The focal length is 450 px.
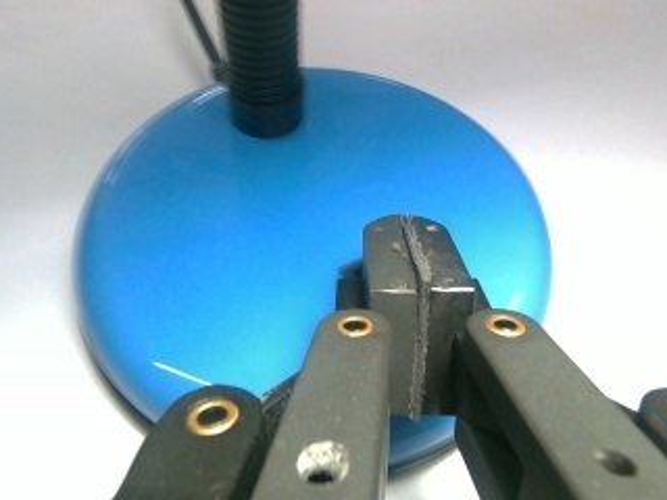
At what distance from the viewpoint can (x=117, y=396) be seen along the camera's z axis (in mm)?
119

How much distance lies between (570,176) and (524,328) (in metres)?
0.129

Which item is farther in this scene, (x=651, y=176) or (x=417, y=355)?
(x=651, y=176)

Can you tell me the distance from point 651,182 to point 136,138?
190 millimetres

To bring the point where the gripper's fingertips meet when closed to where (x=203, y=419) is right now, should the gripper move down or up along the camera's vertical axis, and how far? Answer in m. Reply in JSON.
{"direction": "down", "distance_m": 0.020}

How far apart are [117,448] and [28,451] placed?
21mm

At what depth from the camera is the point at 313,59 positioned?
0.694ft

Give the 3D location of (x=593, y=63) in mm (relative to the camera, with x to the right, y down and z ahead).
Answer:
(132, -95, 222)

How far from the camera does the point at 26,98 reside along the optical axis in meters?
0.187

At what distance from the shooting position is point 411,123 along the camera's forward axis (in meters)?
0.148

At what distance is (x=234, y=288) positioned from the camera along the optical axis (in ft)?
0.366

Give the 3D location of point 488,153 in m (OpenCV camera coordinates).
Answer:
(0.050, -0.031, 0.142)

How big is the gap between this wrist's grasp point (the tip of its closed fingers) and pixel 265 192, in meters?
0.043

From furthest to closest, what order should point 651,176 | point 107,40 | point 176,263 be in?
point 107,40
point 651,176
point 176,263

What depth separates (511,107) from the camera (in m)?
0.197

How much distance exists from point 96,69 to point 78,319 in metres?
0.123

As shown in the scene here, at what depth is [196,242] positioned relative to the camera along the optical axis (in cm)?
11.9

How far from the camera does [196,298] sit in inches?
4.34

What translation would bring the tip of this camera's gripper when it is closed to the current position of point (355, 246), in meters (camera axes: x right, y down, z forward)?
(-0.009, -0.003, 0.008)

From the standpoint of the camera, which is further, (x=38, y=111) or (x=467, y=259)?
(x=38, y=111)

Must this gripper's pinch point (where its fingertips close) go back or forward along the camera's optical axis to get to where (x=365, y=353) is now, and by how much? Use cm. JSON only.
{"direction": "back", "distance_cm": 4.5}

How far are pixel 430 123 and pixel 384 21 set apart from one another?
0.377 feet

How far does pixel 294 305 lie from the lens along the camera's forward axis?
109 millimetres

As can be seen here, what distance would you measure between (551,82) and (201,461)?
224 mm

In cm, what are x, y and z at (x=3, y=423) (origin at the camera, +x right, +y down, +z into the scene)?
(-8.1, 4.3, 11.5)

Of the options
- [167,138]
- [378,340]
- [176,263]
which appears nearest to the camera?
[378,340]
